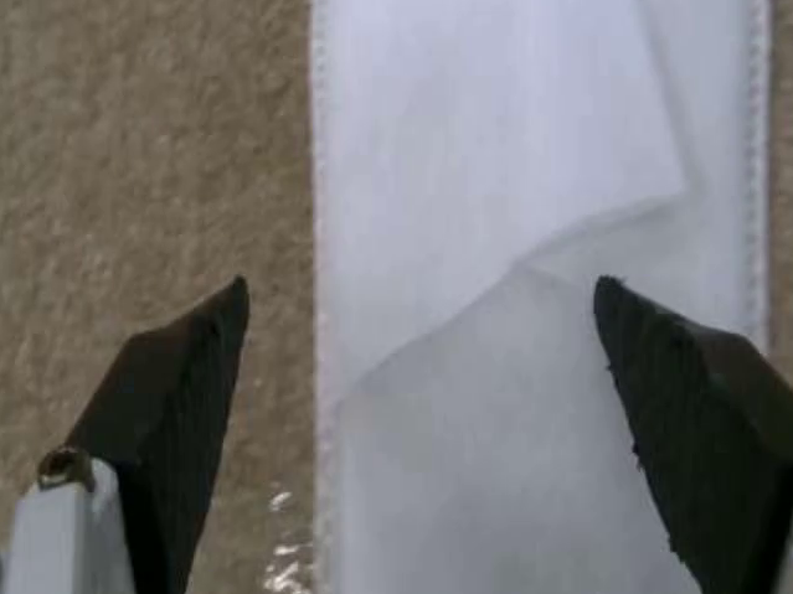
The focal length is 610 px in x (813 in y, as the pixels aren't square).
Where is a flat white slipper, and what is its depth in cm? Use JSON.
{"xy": [533, 189], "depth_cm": 14.8}
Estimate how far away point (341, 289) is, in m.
0.153
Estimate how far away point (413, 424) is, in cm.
14.0
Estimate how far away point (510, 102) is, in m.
0.153
